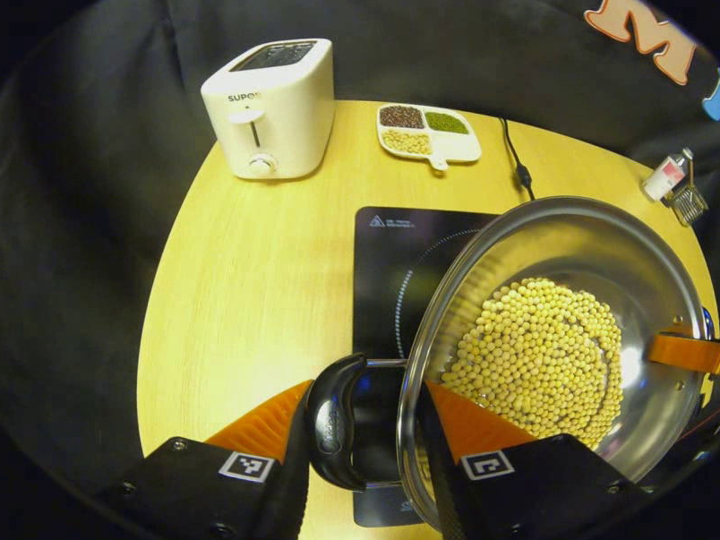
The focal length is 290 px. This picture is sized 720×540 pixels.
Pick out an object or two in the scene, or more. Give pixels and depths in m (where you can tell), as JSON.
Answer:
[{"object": "steel pot", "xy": [600, 249], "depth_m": 0.159}, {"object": "white toaster", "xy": [269, 110], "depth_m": 0.201}, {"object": "round wooden table", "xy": [241, 294], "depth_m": 0.238}, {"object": "small bottle", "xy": [664, 177]}, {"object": "black induction cooktop", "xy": [390, 267], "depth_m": 0.239}]

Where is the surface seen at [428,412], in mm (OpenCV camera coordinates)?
(29, 70, 107)

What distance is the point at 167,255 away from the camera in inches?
9.93

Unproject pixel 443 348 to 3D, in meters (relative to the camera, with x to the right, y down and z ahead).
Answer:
(0.053, 0.057, 0.170)

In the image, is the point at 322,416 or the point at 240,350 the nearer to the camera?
the point at 322,416

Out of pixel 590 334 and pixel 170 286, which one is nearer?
pixel 590 334

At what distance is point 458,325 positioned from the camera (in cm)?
17.5

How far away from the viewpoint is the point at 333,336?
223 mm

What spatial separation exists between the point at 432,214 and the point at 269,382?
0.732 ft

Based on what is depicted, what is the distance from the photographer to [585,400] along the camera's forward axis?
0.149 meters

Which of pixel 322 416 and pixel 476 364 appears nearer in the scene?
pixel 322 416

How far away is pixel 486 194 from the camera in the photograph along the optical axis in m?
0.295

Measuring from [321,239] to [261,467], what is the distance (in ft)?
0.742

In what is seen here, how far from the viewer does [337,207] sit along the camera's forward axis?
0.926ft

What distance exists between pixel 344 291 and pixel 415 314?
6.3 centimetres

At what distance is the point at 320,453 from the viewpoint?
0.315 ft

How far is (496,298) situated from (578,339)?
0.086 meters

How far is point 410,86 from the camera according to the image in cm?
34.6
